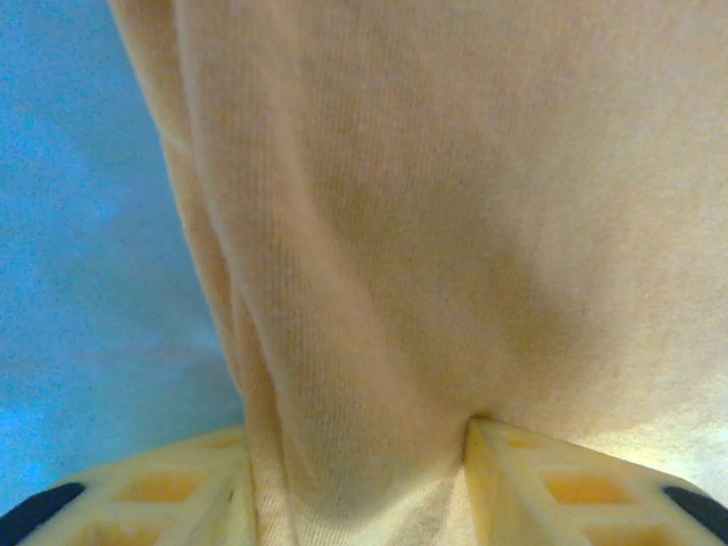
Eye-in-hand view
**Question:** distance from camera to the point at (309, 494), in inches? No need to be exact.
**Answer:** 3

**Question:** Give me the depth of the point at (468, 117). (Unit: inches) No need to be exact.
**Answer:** 3

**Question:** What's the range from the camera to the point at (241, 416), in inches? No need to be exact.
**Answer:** 3

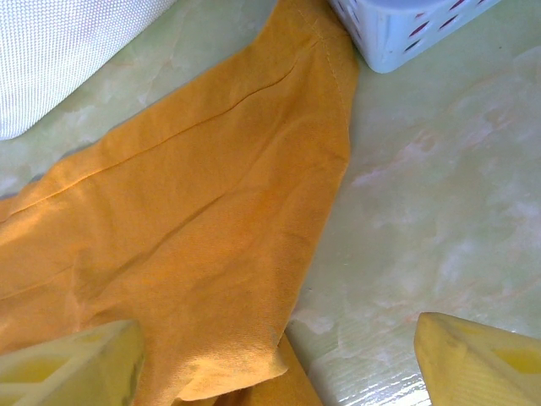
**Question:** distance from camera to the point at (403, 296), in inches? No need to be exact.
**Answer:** 6

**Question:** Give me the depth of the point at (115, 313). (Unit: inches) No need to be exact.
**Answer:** 7

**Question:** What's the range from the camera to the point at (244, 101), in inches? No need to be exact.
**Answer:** 7

